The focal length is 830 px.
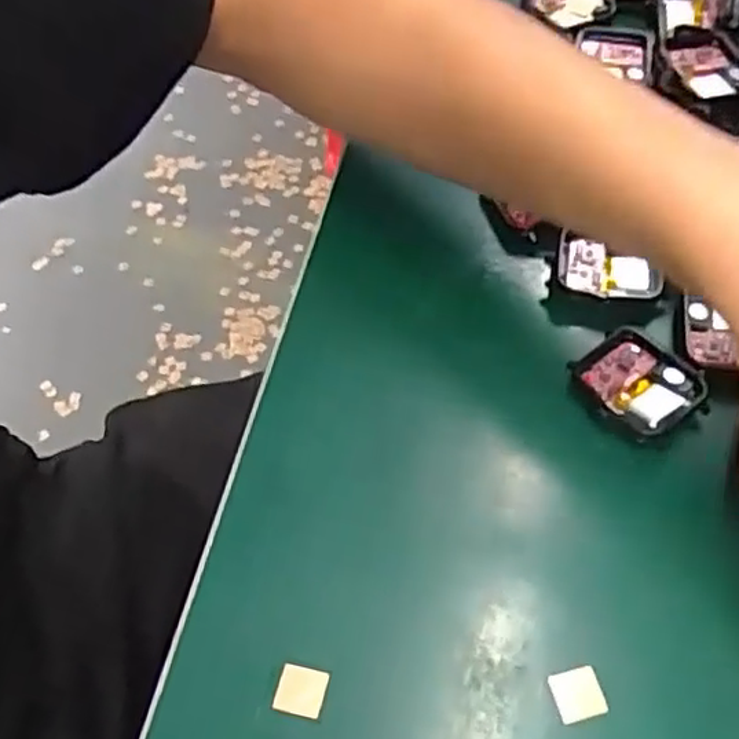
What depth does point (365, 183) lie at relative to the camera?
15.16 inches

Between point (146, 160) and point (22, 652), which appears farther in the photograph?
point (146, 160)

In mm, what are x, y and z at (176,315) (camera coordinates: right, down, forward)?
(-302, -82, 1301)

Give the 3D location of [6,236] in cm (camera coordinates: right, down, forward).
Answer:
(-60.3, -21.9, 138.6)

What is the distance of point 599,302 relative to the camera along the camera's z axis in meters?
0.346

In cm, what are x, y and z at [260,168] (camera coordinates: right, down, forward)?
(-19.2, -34.8, 148.9)

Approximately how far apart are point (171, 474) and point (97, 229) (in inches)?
39.65

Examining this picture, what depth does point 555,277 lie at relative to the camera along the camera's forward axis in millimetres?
353

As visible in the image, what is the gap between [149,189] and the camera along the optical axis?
1456 millimetres

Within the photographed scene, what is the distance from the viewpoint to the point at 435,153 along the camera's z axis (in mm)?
337

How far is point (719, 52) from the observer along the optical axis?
41.0cm

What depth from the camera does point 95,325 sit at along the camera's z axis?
51.26 inches

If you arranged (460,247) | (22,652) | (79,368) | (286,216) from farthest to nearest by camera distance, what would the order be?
(286,216)
(79,368)
(22,652)
(460,247)

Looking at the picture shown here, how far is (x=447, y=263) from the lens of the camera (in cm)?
37.5

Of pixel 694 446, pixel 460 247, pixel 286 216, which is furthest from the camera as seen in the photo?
pixel 286 216

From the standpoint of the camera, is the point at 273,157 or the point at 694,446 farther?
the point at 273,157

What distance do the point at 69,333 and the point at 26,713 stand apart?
932 millimetres

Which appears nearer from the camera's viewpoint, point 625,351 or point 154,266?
point 625,351

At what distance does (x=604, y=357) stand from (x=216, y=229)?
116.5 centimetres

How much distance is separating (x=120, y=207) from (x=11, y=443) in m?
0.979

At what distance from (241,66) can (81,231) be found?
110.4 cm

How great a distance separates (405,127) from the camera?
0.339m

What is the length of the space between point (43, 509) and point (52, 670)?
0.092 meters
